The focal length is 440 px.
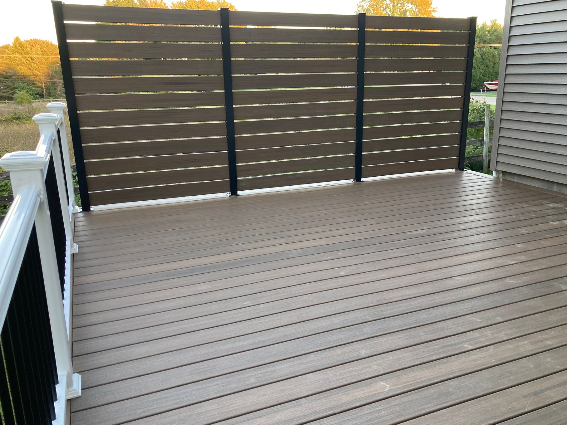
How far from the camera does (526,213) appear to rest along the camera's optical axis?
370 centimetres

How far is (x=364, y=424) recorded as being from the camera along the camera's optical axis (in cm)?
150

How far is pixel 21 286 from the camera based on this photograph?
1044 mm

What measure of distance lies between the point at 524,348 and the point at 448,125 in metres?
3.86

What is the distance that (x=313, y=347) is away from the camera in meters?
1.93

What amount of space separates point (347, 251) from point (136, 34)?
2647 mm

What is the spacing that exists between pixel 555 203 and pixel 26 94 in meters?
8.77

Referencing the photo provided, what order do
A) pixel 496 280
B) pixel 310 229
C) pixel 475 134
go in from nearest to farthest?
pixel 496 280 < pixel 310 229 < pixel 475 134

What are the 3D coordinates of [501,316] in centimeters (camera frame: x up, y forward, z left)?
(-50, 214, -106)

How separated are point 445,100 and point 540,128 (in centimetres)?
112

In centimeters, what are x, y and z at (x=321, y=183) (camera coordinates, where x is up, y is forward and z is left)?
(32, 484, -42)

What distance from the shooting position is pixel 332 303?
2302 mm

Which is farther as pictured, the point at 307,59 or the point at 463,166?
the point at 463,166

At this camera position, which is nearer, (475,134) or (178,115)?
(178,115)

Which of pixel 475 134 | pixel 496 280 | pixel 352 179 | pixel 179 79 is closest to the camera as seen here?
pixel 496 280

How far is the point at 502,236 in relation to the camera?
3.18m

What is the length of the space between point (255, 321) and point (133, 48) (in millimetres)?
2877

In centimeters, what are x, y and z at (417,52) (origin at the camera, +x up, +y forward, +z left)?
(178, 490, -149)

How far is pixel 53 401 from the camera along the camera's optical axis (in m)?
1.45

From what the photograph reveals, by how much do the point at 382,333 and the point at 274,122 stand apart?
2900mm

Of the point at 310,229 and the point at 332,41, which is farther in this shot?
the point at 332,41

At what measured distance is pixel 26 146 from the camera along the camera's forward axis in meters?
8.01

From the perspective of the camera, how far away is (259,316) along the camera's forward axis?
7.19 ft
